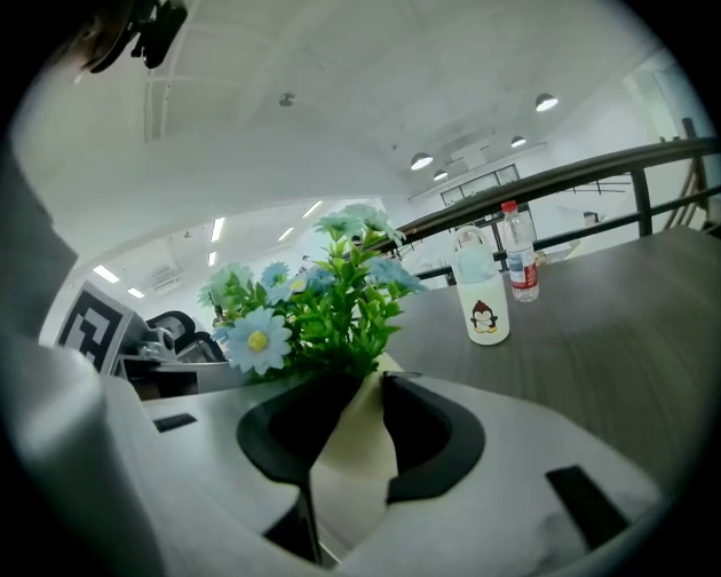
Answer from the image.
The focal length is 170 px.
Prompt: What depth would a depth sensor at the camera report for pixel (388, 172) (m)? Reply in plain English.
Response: In this image, the depth of pixel (388, 172) is roughly 4.27 m.

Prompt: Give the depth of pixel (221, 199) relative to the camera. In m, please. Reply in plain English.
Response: Pixel (221, 199) has a depth from the camera of 1.64 m.

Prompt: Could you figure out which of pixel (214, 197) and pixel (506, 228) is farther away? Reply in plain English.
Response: In this photo, of pixel (214, 197) and pixel (506, 228), the more distant one is pixel (214, 197).

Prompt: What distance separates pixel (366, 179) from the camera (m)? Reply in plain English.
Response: Pixel (366, 179) lies at roughly 3.66 m from the camera.

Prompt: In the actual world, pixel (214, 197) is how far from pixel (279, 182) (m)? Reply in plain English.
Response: In the real scene, pixel (214, 197) and pixel (279, 182) are separated by 0.97 m, point to point.

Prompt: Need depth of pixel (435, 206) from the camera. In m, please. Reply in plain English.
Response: From where the picture was taken, pixel (435, 206) is about 5.72 m away.

